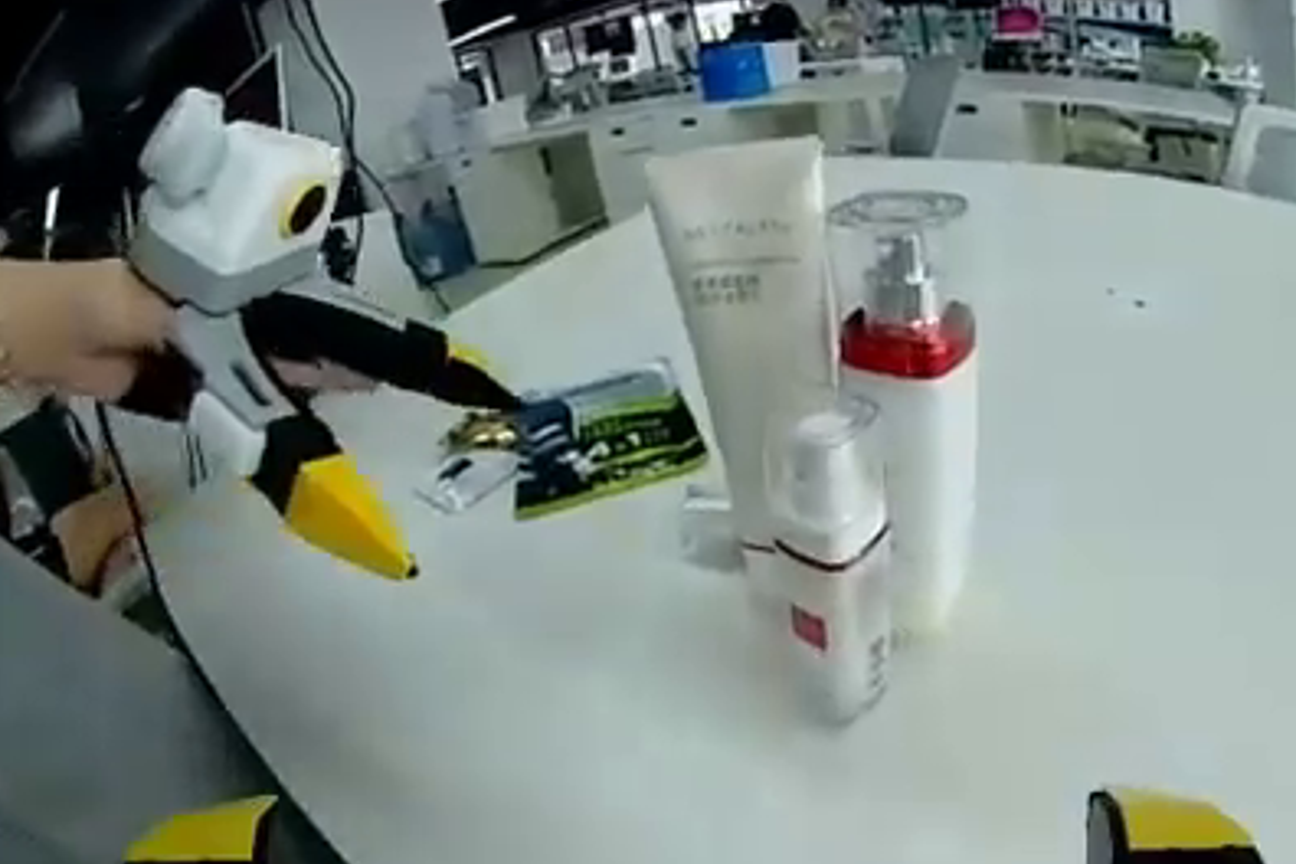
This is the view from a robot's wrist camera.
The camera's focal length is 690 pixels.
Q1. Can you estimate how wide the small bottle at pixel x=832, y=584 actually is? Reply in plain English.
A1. The physical width of the small bottle at pixel x=832, y=584 comes out to 3.5 cm.

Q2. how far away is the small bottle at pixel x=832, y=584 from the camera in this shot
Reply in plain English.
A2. The distance between the lens and the small bottle at pixel x=832, y=584 is 19.5 cm.

